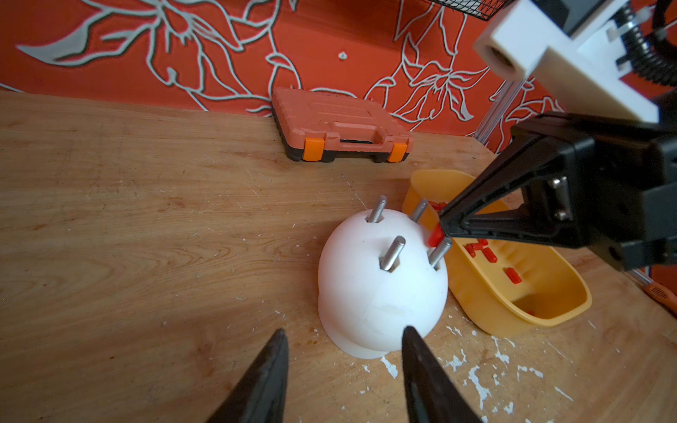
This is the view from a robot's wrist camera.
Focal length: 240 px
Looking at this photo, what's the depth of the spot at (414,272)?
6.8 inches
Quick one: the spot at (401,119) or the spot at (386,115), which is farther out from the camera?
The spot at (401,119)
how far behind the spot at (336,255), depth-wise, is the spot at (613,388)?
3.5 inches
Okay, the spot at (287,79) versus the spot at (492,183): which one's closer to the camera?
The spot at (492,183)
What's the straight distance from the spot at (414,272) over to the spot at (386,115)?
17.7 inches
